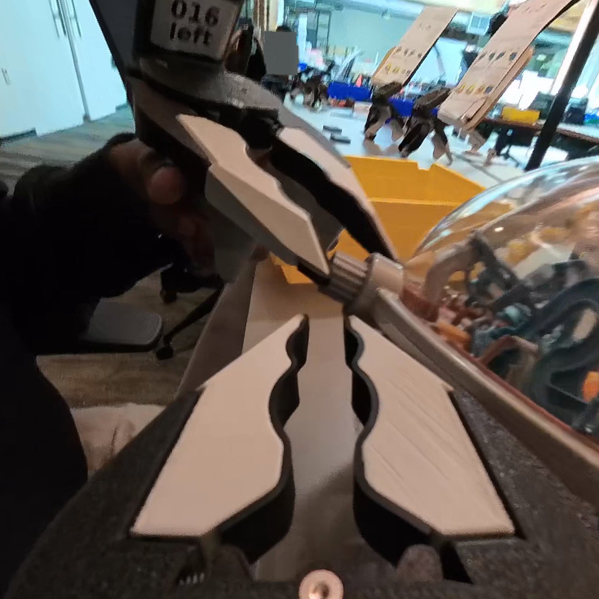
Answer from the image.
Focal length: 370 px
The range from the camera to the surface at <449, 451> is 7.2 cm.
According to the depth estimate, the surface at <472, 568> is 5.1 cm from the camera.
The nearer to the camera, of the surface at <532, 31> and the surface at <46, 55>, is the surface at <532, 31>.
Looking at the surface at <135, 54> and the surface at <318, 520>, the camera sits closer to the surface at <318, 520>.
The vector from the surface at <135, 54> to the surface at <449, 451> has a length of 26.2 cm.
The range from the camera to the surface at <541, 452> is 9.4 cm.
